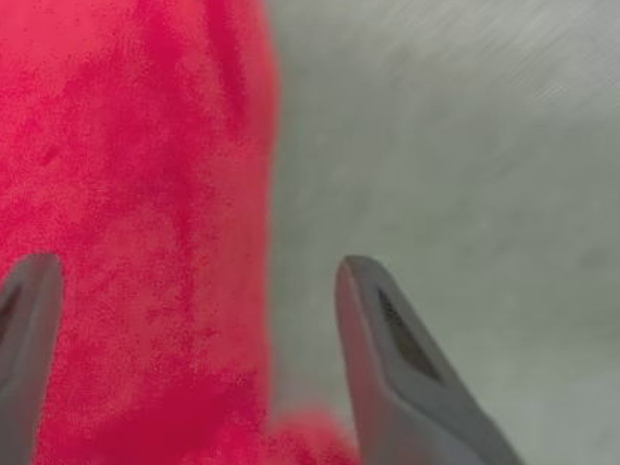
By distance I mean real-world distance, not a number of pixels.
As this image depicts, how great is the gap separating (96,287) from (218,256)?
0.027 m

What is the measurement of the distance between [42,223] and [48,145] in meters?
0.017

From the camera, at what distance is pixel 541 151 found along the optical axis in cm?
16.4

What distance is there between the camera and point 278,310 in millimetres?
167

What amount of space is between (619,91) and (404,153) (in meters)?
0.045

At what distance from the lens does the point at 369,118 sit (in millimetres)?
162

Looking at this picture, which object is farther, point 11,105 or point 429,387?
point 11,105

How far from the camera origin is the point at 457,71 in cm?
16.2

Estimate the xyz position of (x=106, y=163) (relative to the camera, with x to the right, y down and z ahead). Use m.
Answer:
(-0.043, -0.014, 0.152)

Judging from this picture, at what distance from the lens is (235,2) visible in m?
0.152

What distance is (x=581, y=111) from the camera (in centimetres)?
16.4

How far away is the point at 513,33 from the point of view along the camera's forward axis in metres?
0.161

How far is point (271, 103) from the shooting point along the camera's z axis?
0.160 m

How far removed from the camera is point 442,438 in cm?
8.3

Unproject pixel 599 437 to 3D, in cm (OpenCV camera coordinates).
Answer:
(5.9, 4.2, 17.2)

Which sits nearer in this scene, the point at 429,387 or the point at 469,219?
the point at 429,387

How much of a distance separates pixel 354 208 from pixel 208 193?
0.105ft

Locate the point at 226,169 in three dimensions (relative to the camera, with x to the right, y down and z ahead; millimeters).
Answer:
(-18, -13, 155)

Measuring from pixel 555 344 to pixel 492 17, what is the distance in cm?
7.0

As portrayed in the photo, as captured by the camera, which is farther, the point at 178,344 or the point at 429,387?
the point at 178,344

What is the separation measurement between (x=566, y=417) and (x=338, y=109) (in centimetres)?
8.0
